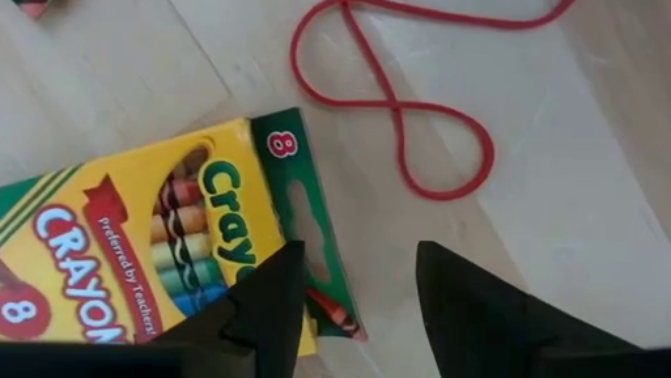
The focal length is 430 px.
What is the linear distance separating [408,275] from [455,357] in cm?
5.2

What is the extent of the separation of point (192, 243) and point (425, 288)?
63mm

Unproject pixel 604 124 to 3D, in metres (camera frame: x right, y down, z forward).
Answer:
(0.080, -0.019, 0.128)

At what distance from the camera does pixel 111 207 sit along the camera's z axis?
11.3 centimetres

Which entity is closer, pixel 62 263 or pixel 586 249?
pixel 62 263

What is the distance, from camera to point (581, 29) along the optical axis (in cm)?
12.2

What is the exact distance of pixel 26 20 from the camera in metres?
0.11

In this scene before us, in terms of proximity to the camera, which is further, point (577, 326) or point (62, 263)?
point (62, 263)

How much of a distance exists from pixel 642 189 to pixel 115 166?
15.5cm

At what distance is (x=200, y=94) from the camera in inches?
4.72

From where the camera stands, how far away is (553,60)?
12.4cm

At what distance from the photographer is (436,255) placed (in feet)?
0.31

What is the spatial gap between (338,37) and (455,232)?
6.8 centimetres

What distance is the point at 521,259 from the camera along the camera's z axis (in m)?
0.14

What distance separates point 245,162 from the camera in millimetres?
114

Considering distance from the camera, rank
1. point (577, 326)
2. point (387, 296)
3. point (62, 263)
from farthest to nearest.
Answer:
point (387, 296) → point (62, 263) → point (577, 326)

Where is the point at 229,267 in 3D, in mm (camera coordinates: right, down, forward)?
(-30, 22, 117)

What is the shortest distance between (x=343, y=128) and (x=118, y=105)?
0.214 feet

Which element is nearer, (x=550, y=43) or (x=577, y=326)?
(x=577, y=326)

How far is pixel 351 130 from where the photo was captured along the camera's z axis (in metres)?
0.12

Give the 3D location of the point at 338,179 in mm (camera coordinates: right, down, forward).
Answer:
(1, -3, 127)

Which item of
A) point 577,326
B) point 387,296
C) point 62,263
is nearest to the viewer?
point 577,326

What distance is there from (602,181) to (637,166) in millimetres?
11
